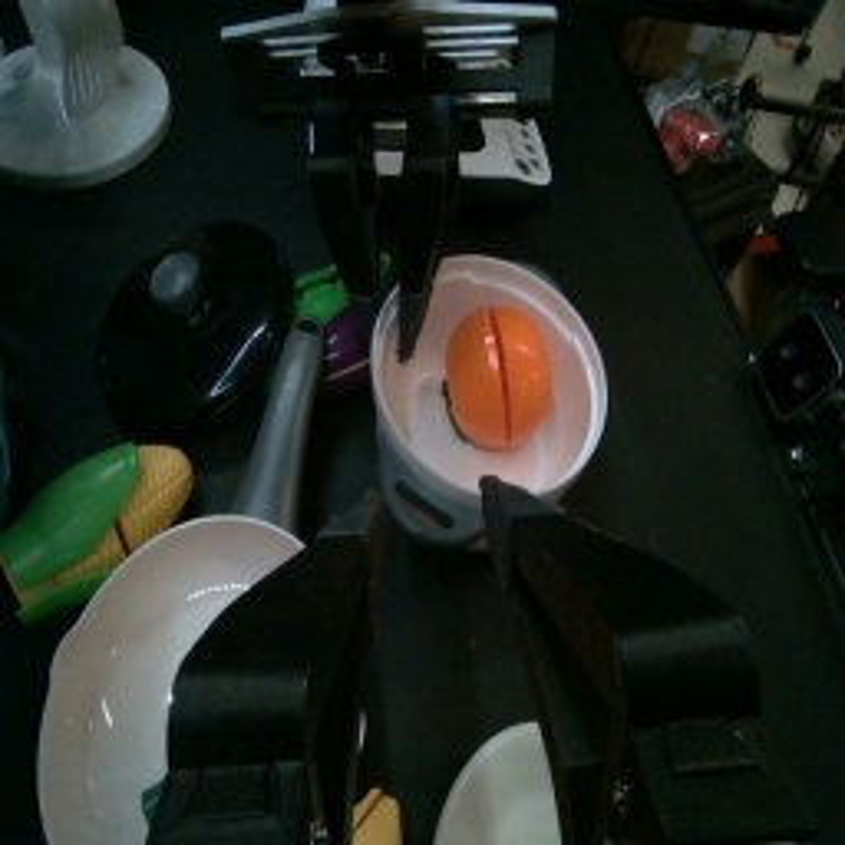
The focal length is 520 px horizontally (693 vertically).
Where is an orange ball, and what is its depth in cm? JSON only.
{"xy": [496, 371], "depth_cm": 27.5}
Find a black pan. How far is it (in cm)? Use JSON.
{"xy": [183, 315], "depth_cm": 28.5}
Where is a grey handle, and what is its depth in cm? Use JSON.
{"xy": [282, 414], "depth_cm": 26.2}
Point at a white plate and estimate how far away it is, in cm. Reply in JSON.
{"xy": [150, 694], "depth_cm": 22.4}
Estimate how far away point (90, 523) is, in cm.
22.7
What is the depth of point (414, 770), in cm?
23.9
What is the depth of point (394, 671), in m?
0.26
